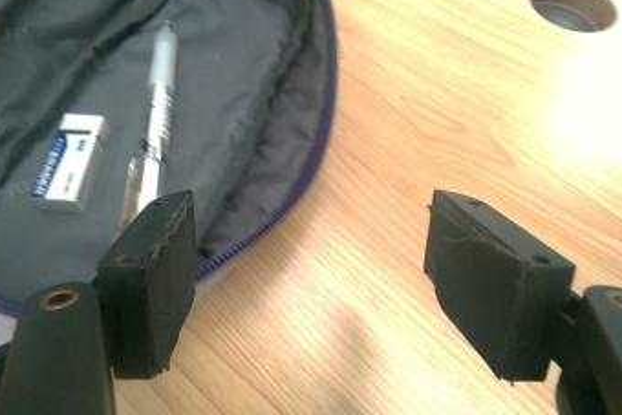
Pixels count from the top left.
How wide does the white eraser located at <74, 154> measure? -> The white eraser located at <74, 154> is approximately 22mm in width.
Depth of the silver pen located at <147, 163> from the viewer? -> The photo places the silver pen located at <147, 163> at a depth of 165mm.
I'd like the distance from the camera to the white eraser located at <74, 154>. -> The camera is separated from the white eraser located at <74, 154> by 164mm.
